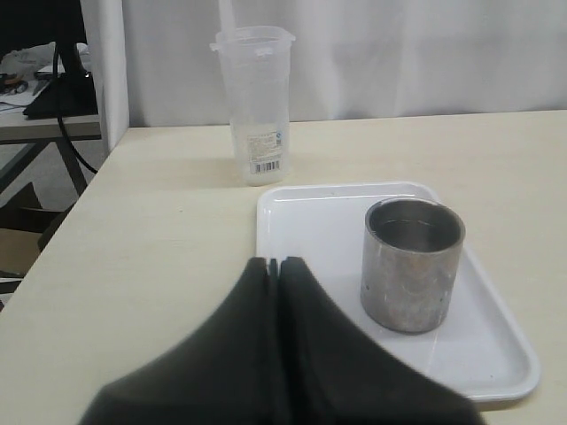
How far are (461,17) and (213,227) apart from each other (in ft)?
1.49

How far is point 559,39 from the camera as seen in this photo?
0.63m

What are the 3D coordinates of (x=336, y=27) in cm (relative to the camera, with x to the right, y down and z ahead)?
(7.7, -23.3, 61.5)

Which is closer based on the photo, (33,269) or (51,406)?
(51,406)

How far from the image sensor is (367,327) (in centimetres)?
33.9

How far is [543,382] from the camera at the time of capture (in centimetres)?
29.2

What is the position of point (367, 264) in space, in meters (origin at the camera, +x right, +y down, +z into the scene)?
(0.065, 0.055, 0.333)

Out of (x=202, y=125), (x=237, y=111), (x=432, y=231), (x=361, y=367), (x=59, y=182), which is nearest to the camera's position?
(x=361, y=367)

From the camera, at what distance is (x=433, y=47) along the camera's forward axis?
0.64 meters

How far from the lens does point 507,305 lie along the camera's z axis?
352 mm

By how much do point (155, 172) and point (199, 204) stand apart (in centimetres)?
11.0

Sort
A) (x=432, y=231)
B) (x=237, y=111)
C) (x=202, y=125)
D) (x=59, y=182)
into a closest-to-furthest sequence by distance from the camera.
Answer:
(x=432, y=231)
(x=237, y=111)
(x=202, y=125)
(x=59, y=182)

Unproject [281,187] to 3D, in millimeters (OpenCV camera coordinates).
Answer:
(0, -6, 504)

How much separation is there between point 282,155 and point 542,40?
426 mm

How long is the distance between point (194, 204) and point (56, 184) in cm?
181.1

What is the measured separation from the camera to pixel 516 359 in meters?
0.30

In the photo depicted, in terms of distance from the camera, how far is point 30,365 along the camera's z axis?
324mm

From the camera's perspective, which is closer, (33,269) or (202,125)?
(33,269)

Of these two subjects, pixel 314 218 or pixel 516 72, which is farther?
pixel 516 72

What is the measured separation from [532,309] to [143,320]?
1.017ft

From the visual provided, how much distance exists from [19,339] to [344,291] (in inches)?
10.33

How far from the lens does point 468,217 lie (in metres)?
0.46

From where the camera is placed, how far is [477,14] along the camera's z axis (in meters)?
0.61
